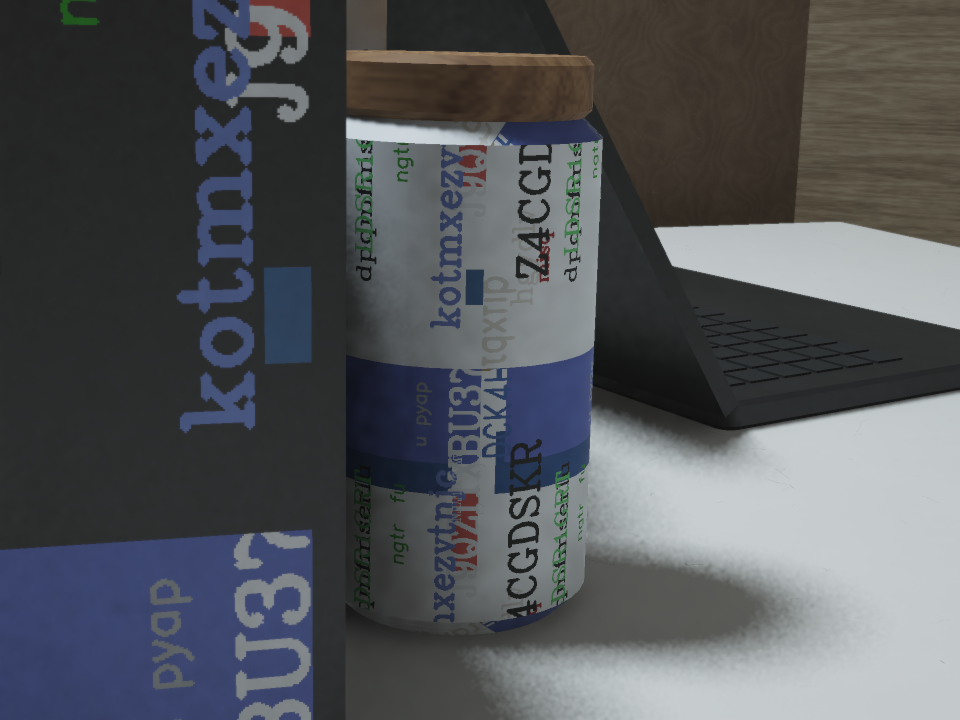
<question>By what amount is the point at (577,461) deeper than the point at (228,689)? Tell me briefly.</question>
<answer>Something like 0.121 metres.</answer>
<question>What's the camera depth reading for the point at (263,619)? Tell me briefly.</question>
<answer>About 0.241 metres.</answer>
<question>If you measured straight from the jar at (468,335) to the point at (228,689) with a ruler, what would you get? Tell me briefly.</question>
<answer>approx 0.120 metres</answer>
<question>distance from camera to the point at (272,13)? Answer in a sentence.</question>
<answer>I'd say 0.219 metres.</answer>
<question>is the point at (330,431) behind the jar at (468,335) depth-wise
Reply YES or NO.</question>
<answer>NO.</answer>
<question>The point at (319,552) is how far from the camera? Tell me briefly.</question>
<answer>Maybe 0.240 metres.</answer>
<question>How far apart are the point at (871,651) and the point at (330,431) in real space, point to point? Answer in a sentence.</question>
<answer>The distance is about 0.183 metres.</answer>
